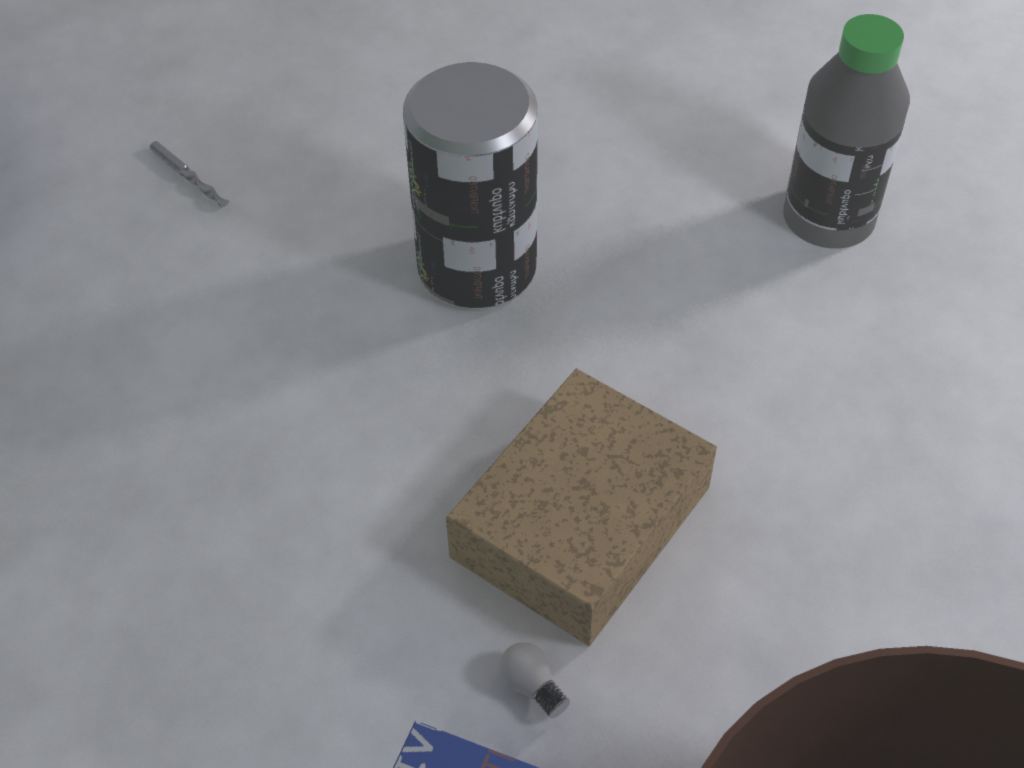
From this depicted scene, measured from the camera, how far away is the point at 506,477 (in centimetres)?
66.1

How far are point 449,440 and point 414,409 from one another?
0.088ft

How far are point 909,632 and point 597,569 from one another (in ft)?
0.49

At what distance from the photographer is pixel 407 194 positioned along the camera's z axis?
825 millimetres

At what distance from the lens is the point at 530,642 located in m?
0.65

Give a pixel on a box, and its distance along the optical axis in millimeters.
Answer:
(580, 504), 652 millimeters

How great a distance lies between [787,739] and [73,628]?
32.9cm

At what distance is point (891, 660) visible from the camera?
1.721 ft

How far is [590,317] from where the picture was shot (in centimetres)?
76.8

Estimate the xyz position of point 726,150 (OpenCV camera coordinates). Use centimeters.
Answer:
(12.7, -13.9, 84.4)

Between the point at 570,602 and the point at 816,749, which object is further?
the point at 570,602

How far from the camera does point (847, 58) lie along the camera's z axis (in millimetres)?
710

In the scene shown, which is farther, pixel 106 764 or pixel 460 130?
pixel 460 130

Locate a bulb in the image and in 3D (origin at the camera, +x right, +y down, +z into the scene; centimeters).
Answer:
[532,677], at (0.9, 12.8, 62.2)

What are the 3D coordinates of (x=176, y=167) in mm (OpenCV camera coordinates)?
(-196, -127, 832)

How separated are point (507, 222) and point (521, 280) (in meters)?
0.05

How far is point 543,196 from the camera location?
0.82m

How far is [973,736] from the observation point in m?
0.56
